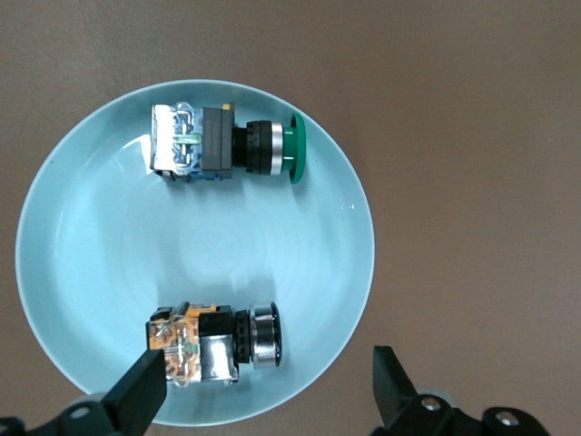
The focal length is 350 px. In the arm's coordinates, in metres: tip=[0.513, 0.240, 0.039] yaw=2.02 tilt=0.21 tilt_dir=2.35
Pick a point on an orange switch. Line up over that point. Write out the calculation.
Orange switch: at (213, 343)
Going straight down, the gripper lands at: (266, 341)
Offset right in the picture ≈ -0.027 m
Offset up in the picture ≈ 0.001 m
Picture right, in the arm's axes = (cos(yaw), sin(yaw)) = (cos(2.02), sin(2.02)) = (-0.434, 0.901)
Picture up, in the arm's axes = (-sin(yaw), cos(yaw)) = (-0.901, -0.434)
Move = offset right * picture right + offset up * picture up = -0.027 * (-0.434, 0.901) + 0.001 * (-0.901, -0.434) = (0.011, -0.025) m
Target = tip + move = (0.513, 0.240) + (0.011, -0.025) = (0.524, 0.215) m
Length of the move = sqrt(0.011^2 + (-0.025)^2) = 0.027 m
Already lined up (within 0.02 m)? 0.027 >= 0.02, so no
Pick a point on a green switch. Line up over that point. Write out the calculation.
Green switch: at (228, 144)
Going straight down, the gripper lands at: (266, 341)
Offset right in the picture ≈ -0.018 m
Offset up in the picture ≈ 0.102 m
Picture right, in the arm's axes = (cos(yaw), sin(yaw)) = (cos(2.02), sin(2.02)) = (-0.434, 0.901)
Picture up, in the arm's axes = (-sin(yaw), cos(yaw)) = (-0.901, -0.434)
Move = offset right * picture right + offset up * picture up = -0.018 * (-0.434, 0.901) + 0.102 * (-0.901, -0.434) = (-0.084, -0.060) m
Target = tip + move = (0.513, 0.240) + (-0.084, -0.060) = (0.429, 0.180) m
Length of the move = sqrt((-0.084)^2 + (-0.060)^2) = 0.103 m
Already lined up (within 0.02 m)? 0.103 >= 0.02, so no
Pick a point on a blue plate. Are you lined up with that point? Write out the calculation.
Blue plate: at (83, 255)
Going straight down, the gripper lands at: (266, 341)
Offset right in the picture ≈ -0.095 m
Offset up in the picture ≈ 0.046 m
Picture right, in the arm's axes = (cos(yaw), sin(yaw)) = (cos(2.02), sin(2.02)) = (-0.434, 0.901)
Picture up, in the arm's axes = (-sin(yaw), cos(yaw)) = (-0.901, -0.434)
Move = offset right * picture right + offset up * picture up = -0.095 * (-0.434, 0.901) + 0.046 * (-0.901, -0.434) = (0.000, -0.106) m
Target = tip + move = (0.513, 0.240) + (0.000, -0.106) = (0.513, 0.134) m
Length of the move = sqrt(0.000^2 + (-0.106)^2) = 0.106 m
Lined up (within 0.02 m)? 0.106 >= 0.02, so no
